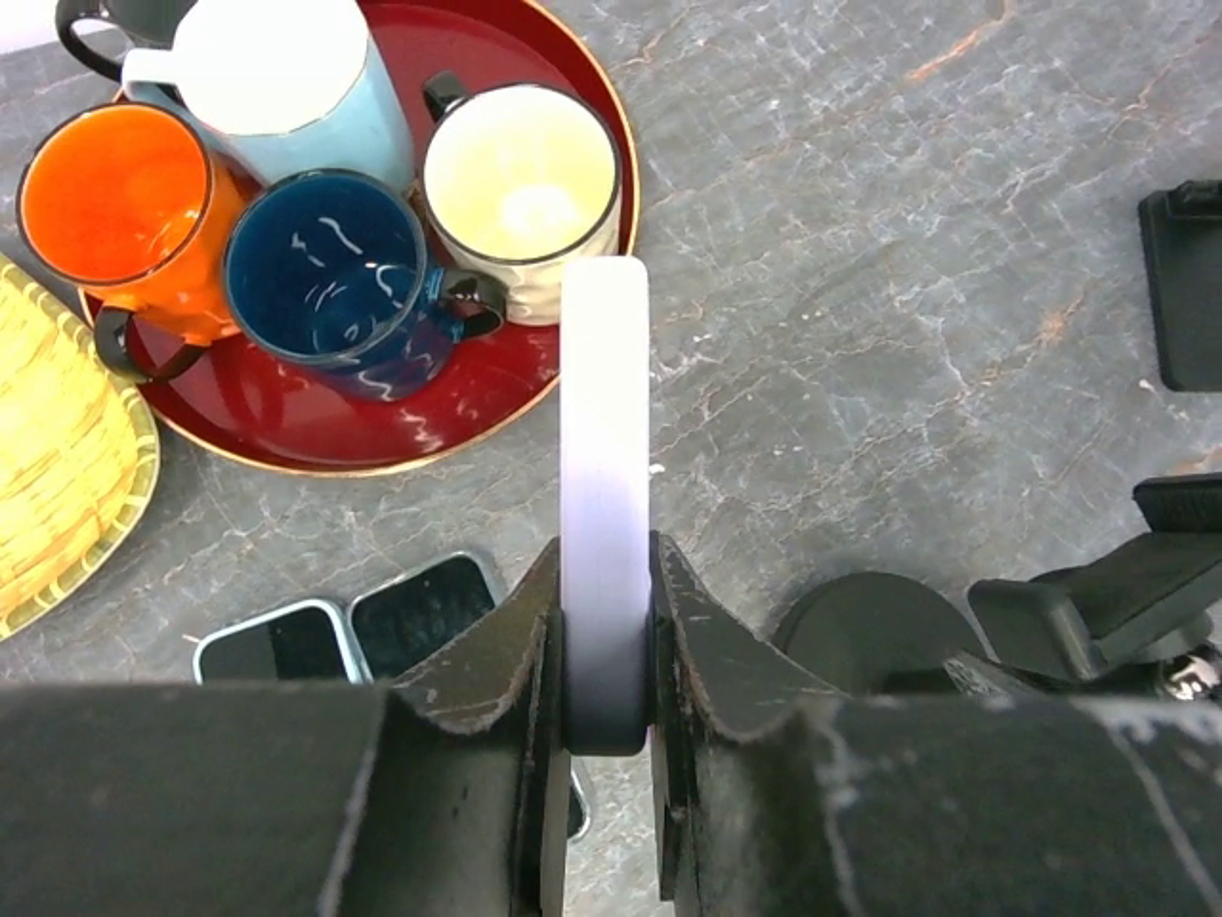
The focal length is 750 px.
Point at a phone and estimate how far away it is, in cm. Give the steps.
Pixel: (298, 640)
Opposite edges: (201, 641), (351, 639)
Size in the image = √((351 - 201)² + (641 - 639)²) = 150 px
Physical size ≈ 7.5 cm
Distance = focal length · physical size / size in the image = 750 · 7.5 / 150 = 37.5 cm
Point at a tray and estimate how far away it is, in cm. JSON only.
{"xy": [243, 405], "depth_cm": 39.4}
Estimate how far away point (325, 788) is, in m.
0.033
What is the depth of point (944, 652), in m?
0.350
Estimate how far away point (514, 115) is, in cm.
33.3
